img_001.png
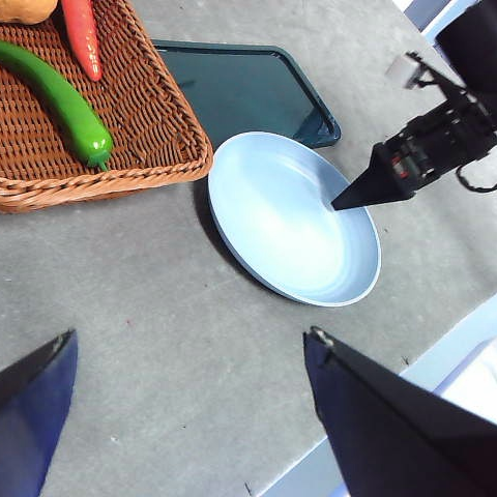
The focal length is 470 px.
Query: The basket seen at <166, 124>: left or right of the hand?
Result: Left.
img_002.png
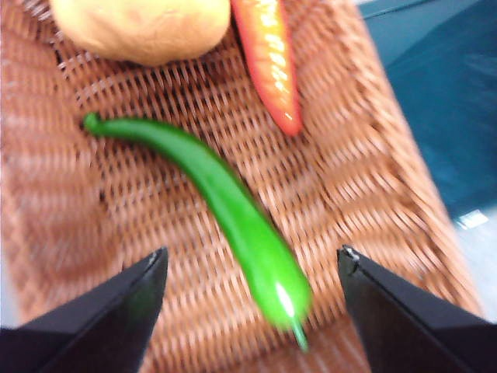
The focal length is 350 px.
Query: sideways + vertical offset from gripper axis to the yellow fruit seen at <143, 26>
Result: 6 centimetres left; 8 centimetres up.
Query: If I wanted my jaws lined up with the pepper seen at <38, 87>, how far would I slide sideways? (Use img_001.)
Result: 12 centimetres left.
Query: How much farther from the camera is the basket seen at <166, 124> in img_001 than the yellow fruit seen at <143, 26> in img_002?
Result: 22 centimetres.
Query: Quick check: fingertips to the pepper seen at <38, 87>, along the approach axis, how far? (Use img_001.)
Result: 28 centimetres.
